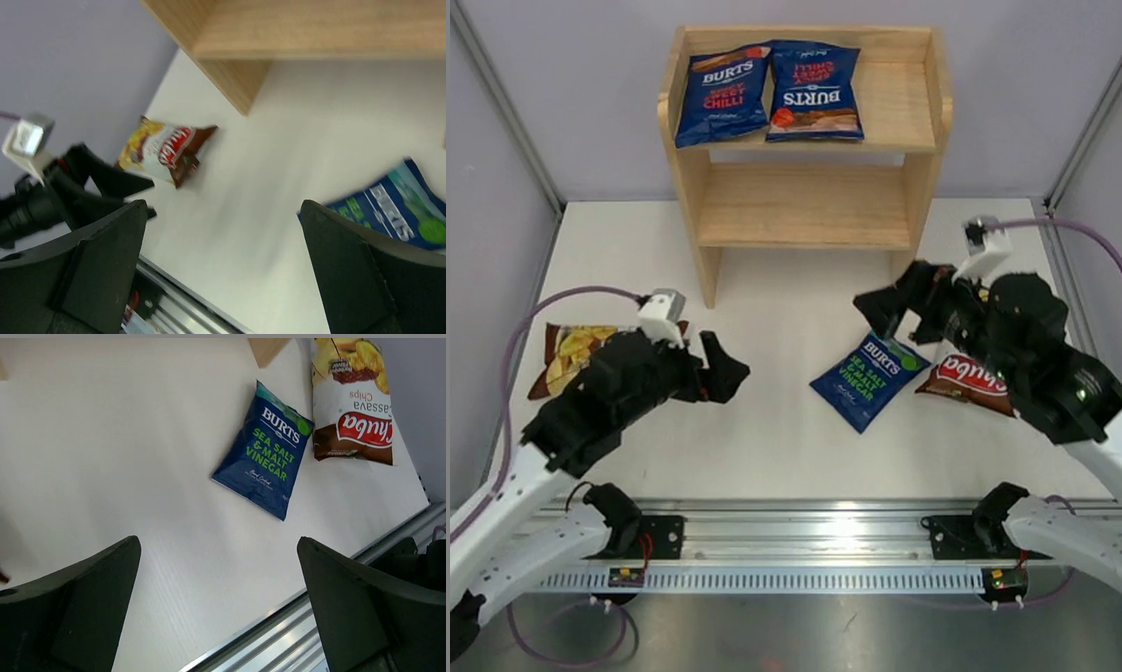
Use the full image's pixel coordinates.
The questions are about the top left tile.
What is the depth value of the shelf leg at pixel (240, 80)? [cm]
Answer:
57.4
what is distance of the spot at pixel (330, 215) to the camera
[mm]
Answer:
114
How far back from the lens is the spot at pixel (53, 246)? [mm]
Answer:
85
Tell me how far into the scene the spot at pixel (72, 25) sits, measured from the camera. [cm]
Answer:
68.5
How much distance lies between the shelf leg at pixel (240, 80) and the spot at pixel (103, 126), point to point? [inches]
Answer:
18.2
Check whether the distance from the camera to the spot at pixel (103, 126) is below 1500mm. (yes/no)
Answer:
yes
